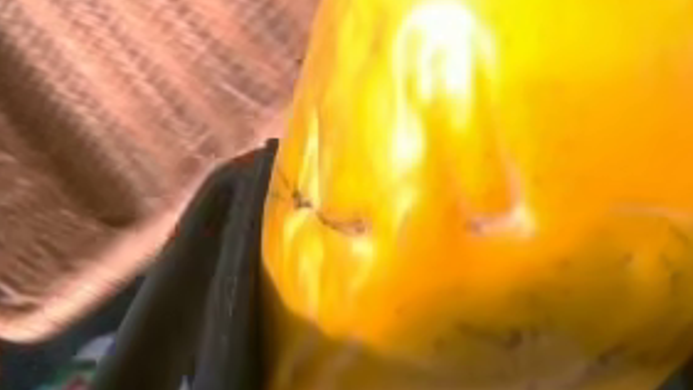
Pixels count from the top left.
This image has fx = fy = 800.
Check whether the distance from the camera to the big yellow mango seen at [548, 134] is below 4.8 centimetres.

no

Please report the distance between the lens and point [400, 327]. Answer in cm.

9.0 centimetres

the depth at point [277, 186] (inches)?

4.0 inches

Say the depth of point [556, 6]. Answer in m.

0.073 metres

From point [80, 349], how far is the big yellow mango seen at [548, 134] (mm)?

332 millimetres

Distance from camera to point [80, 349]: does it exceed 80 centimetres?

no

